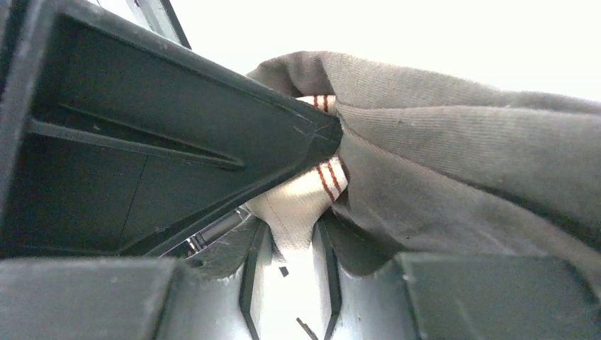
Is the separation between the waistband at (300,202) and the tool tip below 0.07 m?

yes

